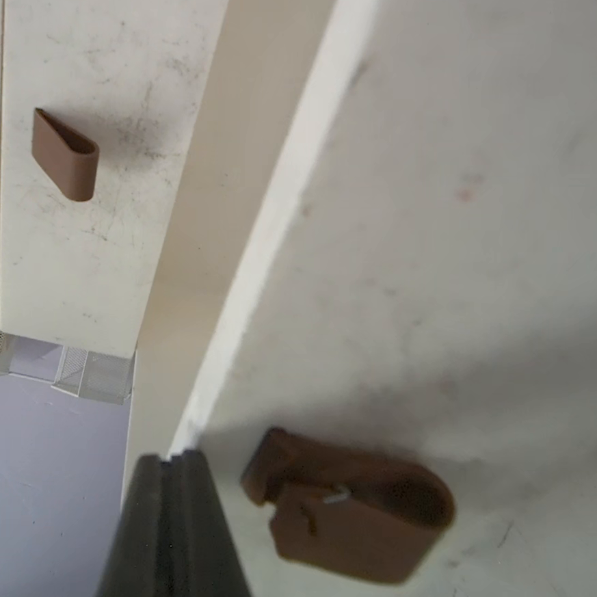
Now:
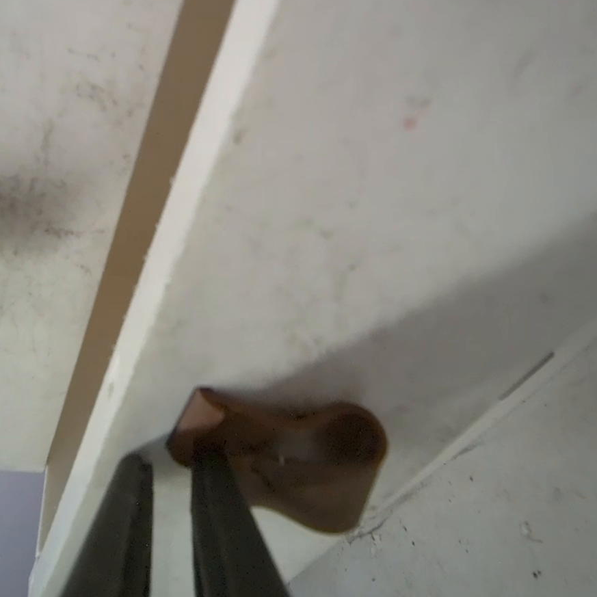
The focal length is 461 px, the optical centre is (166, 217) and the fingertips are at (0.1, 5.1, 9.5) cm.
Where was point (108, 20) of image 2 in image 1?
[184, 22]
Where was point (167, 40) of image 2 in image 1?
[217, 32]
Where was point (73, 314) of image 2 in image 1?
[159, 216]
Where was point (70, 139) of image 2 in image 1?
[162, 93]
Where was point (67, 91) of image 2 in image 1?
[161, 64]
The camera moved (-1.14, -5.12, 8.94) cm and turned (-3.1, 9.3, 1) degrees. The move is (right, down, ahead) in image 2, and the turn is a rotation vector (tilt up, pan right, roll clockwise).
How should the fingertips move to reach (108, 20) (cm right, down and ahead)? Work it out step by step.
In image 1: (184, 22)
Lens distortion: small, but non-square pixels can throw off triangulation
Depth by eye ≈ 8.4 cm
Right of the camera ≈ -1.1 cm
Down from the camera ≈ -3.4 cm
Offset = (right, down, depth) - fingertips = (-1.1, -3.4, 8.4) - (0.1, 5.1, 9.5) = (-1.2, -8.5, -1.1) cm
Between the fingers? no
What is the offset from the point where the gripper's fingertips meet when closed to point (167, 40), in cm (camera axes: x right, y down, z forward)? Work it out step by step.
In image 1: (217, 32)
Lens distortion: small, but non-square pixels can throw off triangulation
Depth by eye ≈ 8.9 cm
Right of the camera ≈ 0.0 cm
Down from the camera ≈ -3.2 cm
Offset = (right, down, depth) - fingertips = (0.0, -3.2, 8.9) - (0.1, 5.1, 9.5) = (-0.1, -8.3, -0.6) cm
Between the fingers? no
